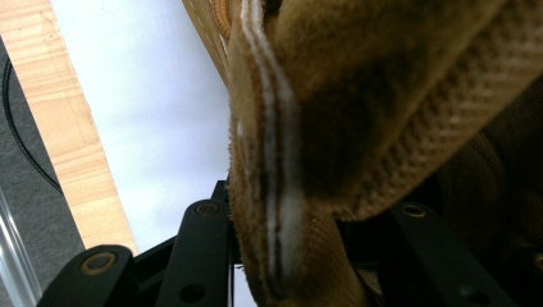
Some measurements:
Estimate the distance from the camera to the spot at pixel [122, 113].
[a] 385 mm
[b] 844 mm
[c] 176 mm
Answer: [c]
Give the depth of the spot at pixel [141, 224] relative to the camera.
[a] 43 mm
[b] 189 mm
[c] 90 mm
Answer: [b]
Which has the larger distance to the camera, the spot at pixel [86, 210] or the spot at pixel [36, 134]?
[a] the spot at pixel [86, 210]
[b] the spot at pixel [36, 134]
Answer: [b]
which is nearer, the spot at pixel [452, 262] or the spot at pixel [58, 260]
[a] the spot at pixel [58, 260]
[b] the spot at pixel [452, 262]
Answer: [b]
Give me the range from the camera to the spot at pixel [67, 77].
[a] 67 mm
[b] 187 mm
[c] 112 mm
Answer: [b]
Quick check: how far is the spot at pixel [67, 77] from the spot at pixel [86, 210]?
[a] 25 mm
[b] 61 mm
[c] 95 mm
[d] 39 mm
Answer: [c]
